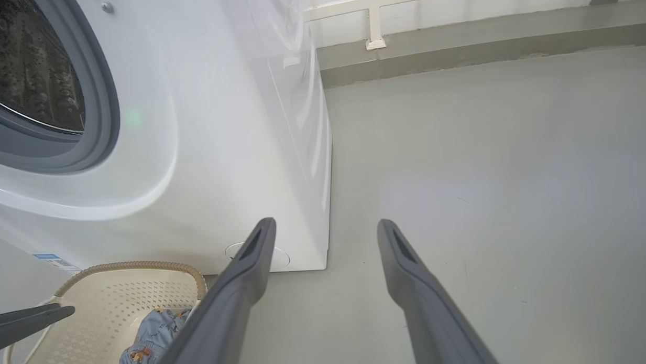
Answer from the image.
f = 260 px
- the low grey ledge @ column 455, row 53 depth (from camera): 856 millimeters.
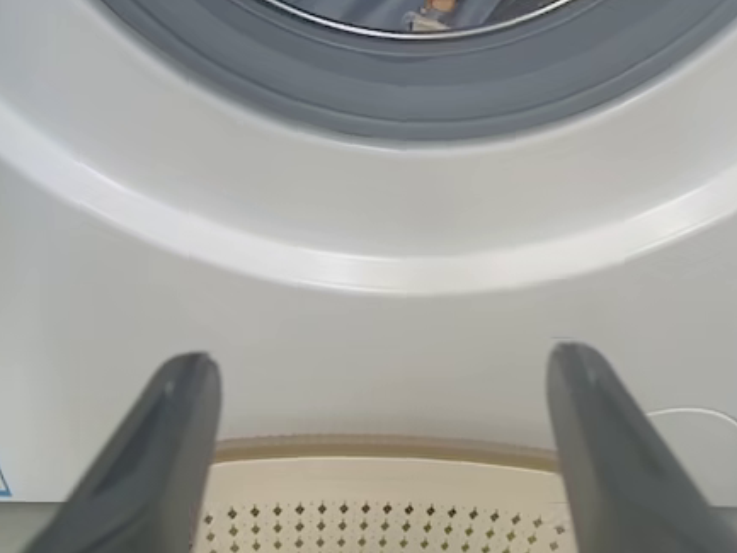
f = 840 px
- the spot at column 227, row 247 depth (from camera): 398 millimeters.
